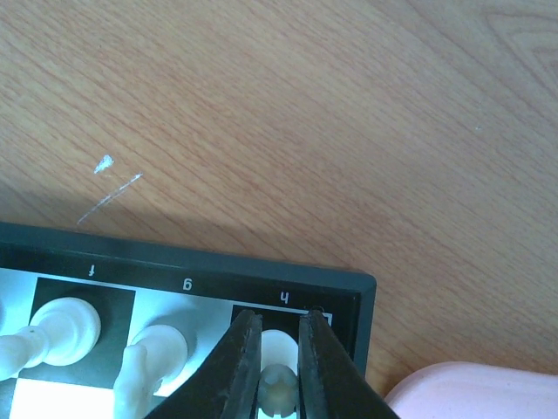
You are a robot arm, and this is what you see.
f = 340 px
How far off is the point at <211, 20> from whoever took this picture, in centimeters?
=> 13.4 centimeters or so.
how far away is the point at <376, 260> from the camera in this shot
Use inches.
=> 5.1 inches from the camera.
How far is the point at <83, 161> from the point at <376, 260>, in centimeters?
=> 11.7 centimeters
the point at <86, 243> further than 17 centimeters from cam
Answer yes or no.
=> no
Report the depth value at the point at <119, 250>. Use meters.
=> It's about 0.110 meters away.
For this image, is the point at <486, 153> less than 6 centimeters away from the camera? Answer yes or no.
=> no
